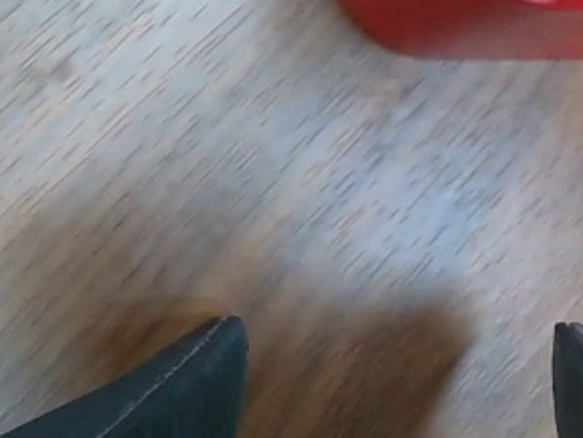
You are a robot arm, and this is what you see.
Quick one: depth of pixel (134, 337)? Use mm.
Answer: 154
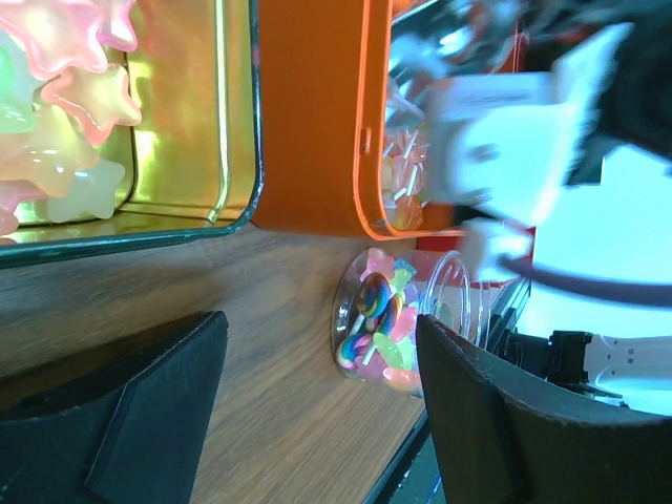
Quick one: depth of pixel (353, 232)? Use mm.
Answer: 135
